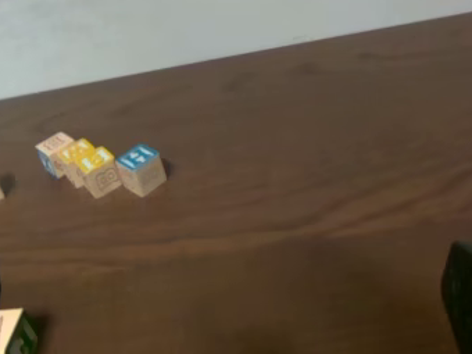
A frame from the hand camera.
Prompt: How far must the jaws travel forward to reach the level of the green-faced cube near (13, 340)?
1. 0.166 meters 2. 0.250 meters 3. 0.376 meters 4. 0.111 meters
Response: 4. 0.111 meters

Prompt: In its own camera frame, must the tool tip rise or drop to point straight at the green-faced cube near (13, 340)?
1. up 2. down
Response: 2. down

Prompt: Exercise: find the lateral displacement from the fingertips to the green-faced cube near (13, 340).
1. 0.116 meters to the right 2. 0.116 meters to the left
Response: 2. 0.116 meters to the left

